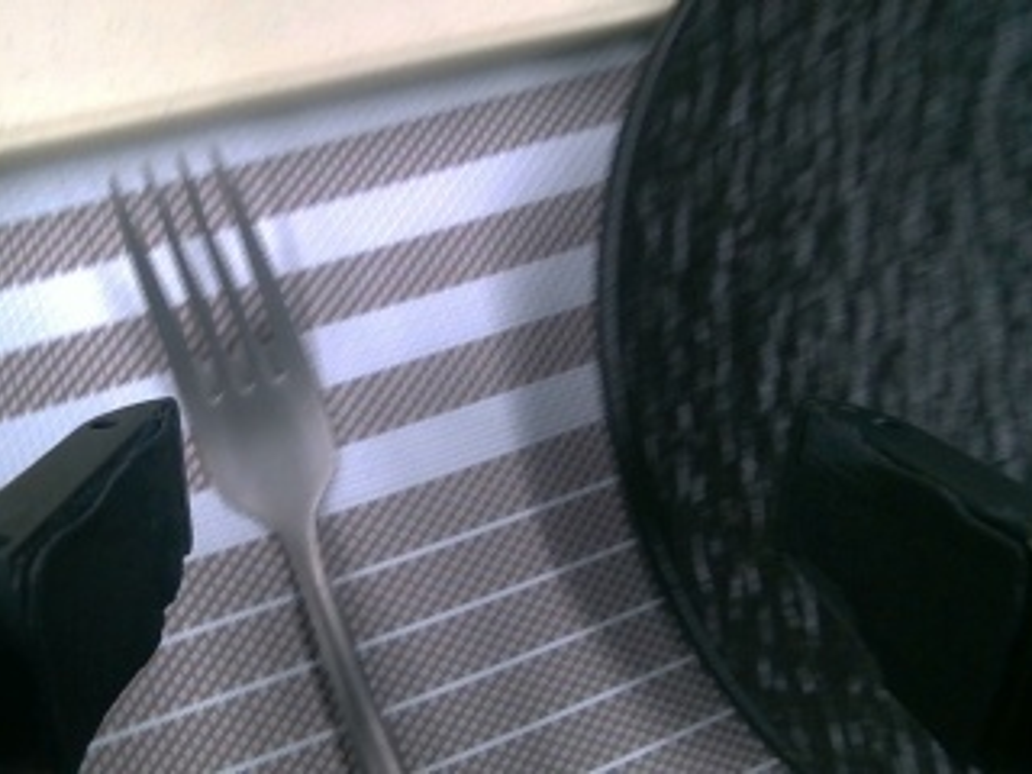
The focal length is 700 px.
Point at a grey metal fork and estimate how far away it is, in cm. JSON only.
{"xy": [249, 388], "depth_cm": 13.0}
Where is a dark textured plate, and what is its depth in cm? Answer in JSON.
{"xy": [853, 230], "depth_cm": 14.0}
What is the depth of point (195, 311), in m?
0.130
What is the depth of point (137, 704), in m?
0.124
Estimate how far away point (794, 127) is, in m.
0.135
